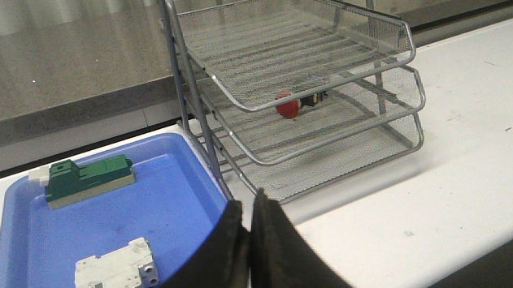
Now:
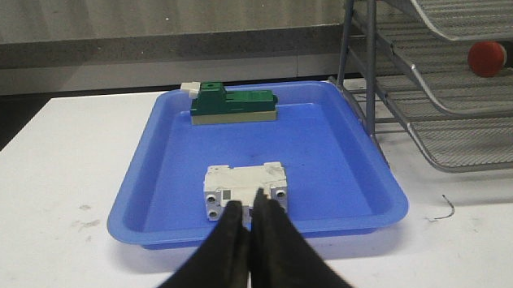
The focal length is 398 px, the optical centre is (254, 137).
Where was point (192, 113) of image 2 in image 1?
[47, 199]
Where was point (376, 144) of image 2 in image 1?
[225, 186]
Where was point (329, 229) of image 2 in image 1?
out of view
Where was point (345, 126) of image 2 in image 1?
[196, 177]
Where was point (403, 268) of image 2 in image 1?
out of view
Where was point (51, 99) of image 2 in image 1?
out of view
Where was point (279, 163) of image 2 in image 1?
[142, 238]
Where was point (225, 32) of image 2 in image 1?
[63, 104]
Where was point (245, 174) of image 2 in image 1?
[112, 260]
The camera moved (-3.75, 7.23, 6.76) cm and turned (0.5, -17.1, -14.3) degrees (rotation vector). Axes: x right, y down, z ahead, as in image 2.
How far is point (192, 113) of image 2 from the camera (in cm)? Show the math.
Match in image 1: (47, 199)
Lens distortion: small
With the camera's turn undone = (47, 199) rotated by (-0.5, 17.1, 14.3) degrees = (172, 162)
Parallax in y = 162 - 113 = 49 px
Pixels from centre = 162 - 137 = 25 px
Depth = (focal length × move down - pixels from centre × move ahead) / parallax = (398 × 7.23 - 25 × 6.76) / 49 = (2877.54 - 169) / 49 = 2708.54 / 49 = 55.3 cm
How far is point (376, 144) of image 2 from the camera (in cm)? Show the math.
Match in image 1: (225, 186)
Lens distortion: small
With the camera's turn undone = (225, 186) rotated by (-0.5, 17.1, 14.3) degrees = (332, 197)
Parallax in y = 197 - 144 = 53 px
Pixels from centre = 197 - 137 = 60 px
Depth = (focal length × move down - pixels from centre × move ahead) / parallax = (398 × 7.23 - 60 × 6.76) / 53 = (2877.54 - 405.6) / 53 = 2471.94 / 53 = 46.6 cm
